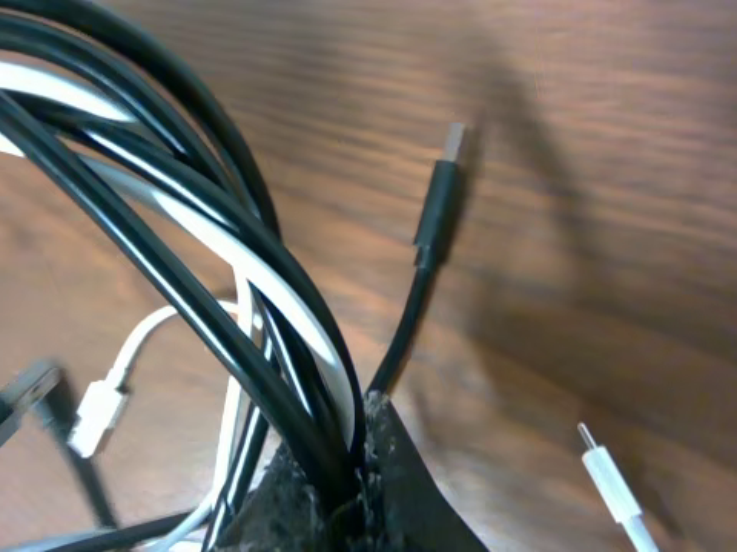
How far away from the viewer does point (65, 120) sit (centimetres)? Format: JSON
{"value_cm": 7.1}
How distant is point (610, 108) from point (636, 385) (centimetres)? Format: JSON
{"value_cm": 8.4}
depth check: point (628, 273) vs point (433, 169), which is farther
Format: JSON
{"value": "point (433, 169)"}
Estimate the camera's range to point (590, 304). Give it in centimetres. Format: JSON
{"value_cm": 14.7}
From the camera's viewpoint, is point (610, 108) closer in than point (120, 328)? Format: JSON
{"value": true}
From this vantage point, how far off is point (636, 385) (centimetres)? Format: JSON
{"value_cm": 13.9}
Give an estimate of the distance between point (433, 169) and point (120, 328). Give it in centimetres. Format: JSON
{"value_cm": 13.6}
